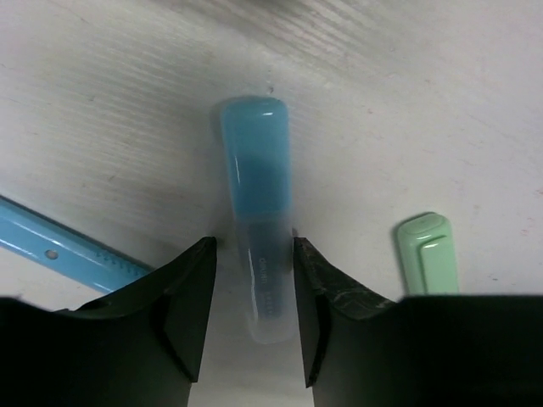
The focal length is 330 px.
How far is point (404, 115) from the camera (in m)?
0.134
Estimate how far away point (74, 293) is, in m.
0.153
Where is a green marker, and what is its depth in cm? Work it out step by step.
Position in the image: (425, 236)
Edge pixels: (401, 259), (454, 251)
Size in the image = √((454 - 401)² + (259 - 251)²) = 54 px
Physical size ≈ 2.3 cm
Depth = focal length · physical size / size in the image = 330 · 2.3 / 54 = 14.1 cm
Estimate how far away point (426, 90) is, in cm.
13.1
